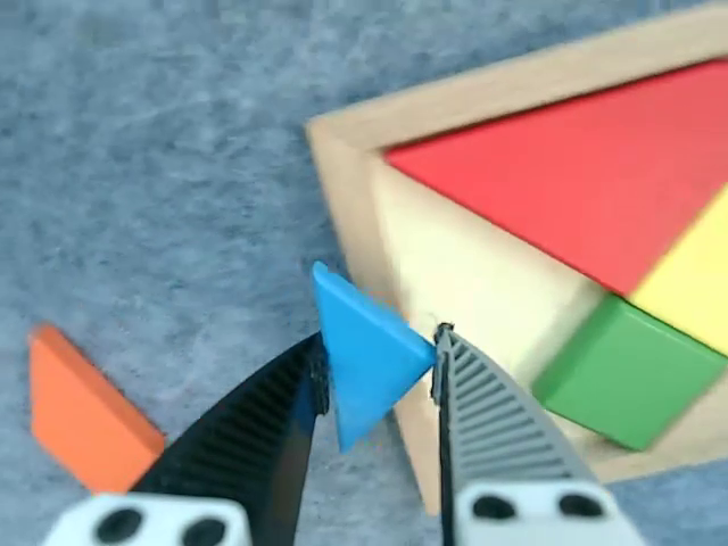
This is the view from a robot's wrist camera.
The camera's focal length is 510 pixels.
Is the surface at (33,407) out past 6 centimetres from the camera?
Yes.
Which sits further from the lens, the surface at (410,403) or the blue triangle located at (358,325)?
The surface at (410,403).
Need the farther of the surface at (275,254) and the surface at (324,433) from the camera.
The surface at (324,433).
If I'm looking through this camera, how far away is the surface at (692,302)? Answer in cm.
12.3 centimetres.
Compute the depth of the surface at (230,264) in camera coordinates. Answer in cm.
13.3 centimetres.
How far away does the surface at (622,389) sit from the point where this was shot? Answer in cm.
13.4 centimetres.
